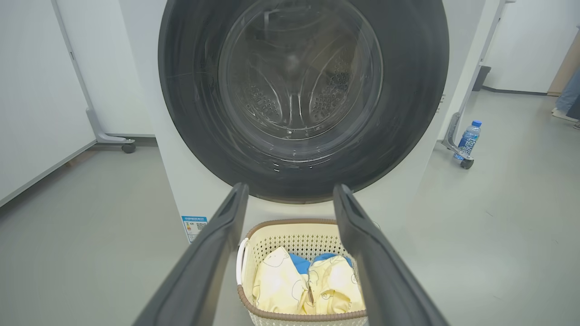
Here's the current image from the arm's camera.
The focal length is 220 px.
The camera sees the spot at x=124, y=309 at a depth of 49.4 cm.
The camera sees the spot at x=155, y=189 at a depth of 86.5 cm.
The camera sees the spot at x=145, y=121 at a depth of 111.6 cm.
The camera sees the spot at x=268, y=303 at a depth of 46.0 cm.
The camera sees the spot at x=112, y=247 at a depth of 63.6 cm.
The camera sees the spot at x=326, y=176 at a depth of 46.6 cm.
